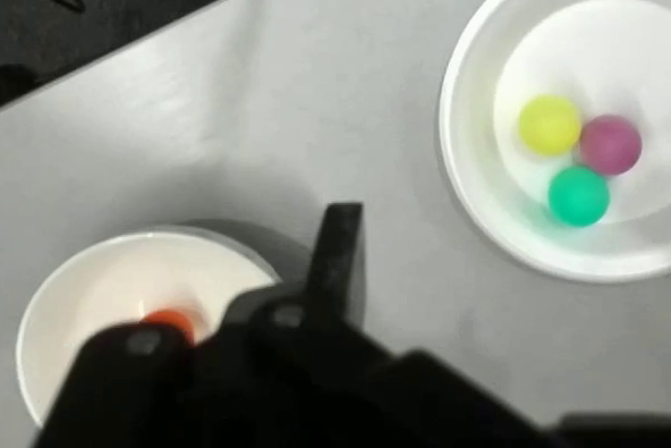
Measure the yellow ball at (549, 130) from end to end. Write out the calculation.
Actual span ≈ 3.9 cm
Edges: (549, 94), (549, 157)
Apparent span = 157 − 94 = 63 px
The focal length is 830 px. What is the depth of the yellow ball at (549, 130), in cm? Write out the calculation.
Depth = focal length × actual span ÷ apparent span = 830 × 3.9 ÷ 63 = 51.4 cm
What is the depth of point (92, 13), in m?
1.290
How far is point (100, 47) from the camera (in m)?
1.304
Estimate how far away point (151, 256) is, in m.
0.547
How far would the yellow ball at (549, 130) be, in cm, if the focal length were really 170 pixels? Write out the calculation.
Depth = focal length × actual span ÷ apparent span = 170 × 3.9 ÷ 63 = 10.5 cm
